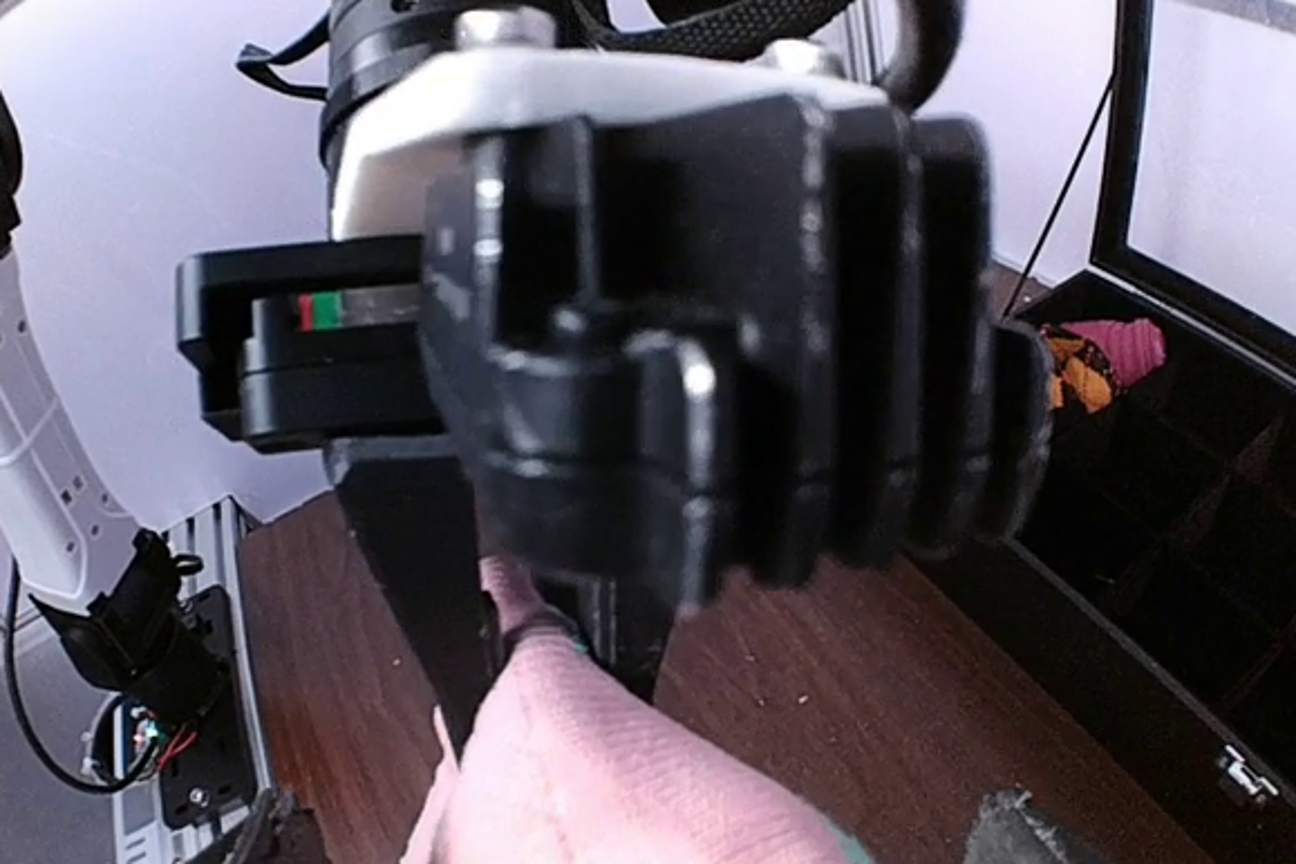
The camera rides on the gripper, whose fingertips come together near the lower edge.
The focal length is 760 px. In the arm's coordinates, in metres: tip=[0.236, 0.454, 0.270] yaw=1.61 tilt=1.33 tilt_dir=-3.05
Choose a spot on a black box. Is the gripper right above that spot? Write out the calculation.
Black box: pixel (1165, 587)
Spot straight below the gripper: (643, 848)
Error right in the image ≈ 0.225 m
Error up in the image ≈ 0.159 m
Image right, in the arm's axes = (cos(yaw), sin(yaw)) = (cos(1.61), sin(1.61)) = (-0.039, 0.999)
Image up, in the arm's axes = (-sin(yaw), cos(yaw)) = (-0.999, -0.039)
Move = error right × image right + error up × image up = 0.225 × (-0.039, 0.999) + 0.159 × (-0.999, -0.039) = (-0.168, 0.219) m
Goal = tip + move = (0.236, 0.454) + (-0.168, 0.219) = (0.068, 0.673) m
Length of the move = √((-0.168)² + 0.219²) = 0.276 m
Lined up (within 0.02 m)? 0.276 ≥ 0.02, so no
